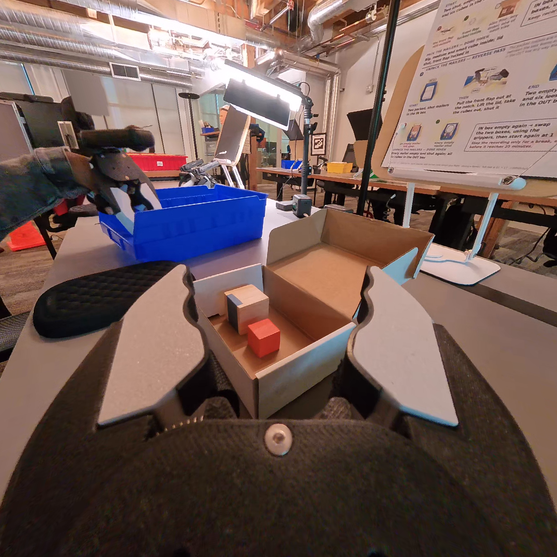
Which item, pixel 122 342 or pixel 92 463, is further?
pixel 122 342

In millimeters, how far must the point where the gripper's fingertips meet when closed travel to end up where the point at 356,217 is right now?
210

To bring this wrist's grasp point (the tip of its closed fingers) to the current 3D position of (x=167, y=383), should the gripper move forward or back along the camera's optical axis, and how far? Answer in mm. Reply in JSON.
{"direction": "back", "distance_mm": 80}

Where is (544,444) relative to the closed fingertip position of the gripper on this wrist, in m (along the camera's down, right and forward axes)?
(0.134, 0.202, 0.032)

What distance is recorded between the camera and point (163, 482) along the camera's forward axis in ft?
0.14

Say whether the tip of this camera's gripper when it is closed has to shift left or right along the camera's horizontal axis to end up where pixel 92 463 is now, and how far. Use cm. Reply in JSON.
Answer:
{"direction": "left", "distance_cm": 3.9}

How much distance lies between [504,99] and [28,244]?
3.44 meters

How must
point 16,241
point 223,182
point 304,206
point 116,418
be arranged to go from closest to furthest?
point 116,418
point 304,206
point 16,241
point 223,182

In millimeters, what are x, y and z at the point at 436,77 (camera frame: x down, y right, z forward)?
(-362, 283, 420)

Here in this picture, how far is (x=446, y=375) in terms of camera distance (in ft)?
0.22

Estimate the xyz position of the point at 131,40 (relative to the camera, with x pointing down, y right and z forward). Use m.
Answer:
(-4.663, -2.873, 4.578)

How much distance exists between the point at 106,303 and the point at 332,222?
1.031 ft

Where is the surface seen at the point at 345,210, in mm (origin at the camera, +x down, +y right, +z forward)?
(-177, 174, 609)

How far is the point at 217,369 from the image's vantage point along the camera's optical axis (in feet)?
0.74

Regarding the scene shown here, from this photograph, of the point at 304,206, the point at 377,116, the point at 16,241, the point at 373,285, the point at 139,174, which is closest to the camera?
the point at 373,285

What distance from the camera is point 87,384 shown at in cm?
6.4

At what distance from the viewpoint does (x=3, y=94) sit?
11.900 feet

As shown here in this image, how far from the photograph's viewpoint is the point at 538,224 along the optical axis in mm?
1234

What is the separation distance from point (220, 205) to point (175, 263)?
14.3 centimetres

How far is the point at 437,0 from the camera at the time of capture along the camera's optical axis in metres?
3.22

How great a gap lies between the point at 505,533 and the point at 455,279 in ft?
1.46

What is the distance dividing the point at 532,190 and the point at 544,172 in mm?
23

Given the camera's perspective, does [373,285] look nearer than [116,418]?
No

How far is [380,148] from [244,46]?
18.929ft

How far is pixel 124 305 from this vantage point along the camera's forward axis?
287 millimetres

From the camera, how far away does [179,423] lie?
0.07m

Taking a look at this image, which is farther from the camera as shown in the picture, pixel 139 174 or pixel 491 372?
pixel 139 174
